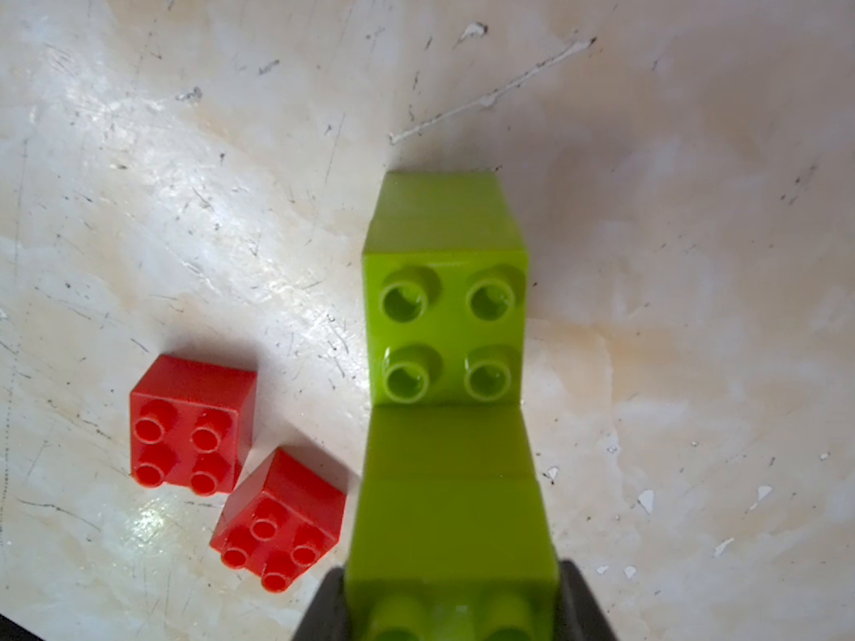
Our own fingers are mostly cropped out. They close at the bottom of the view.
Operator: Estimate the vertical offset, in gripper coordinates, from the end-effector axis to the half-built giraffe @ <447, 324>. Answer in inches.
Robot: up 1.4
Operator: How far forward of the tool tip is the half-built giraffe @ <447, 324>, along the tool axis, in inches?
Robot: 1.1
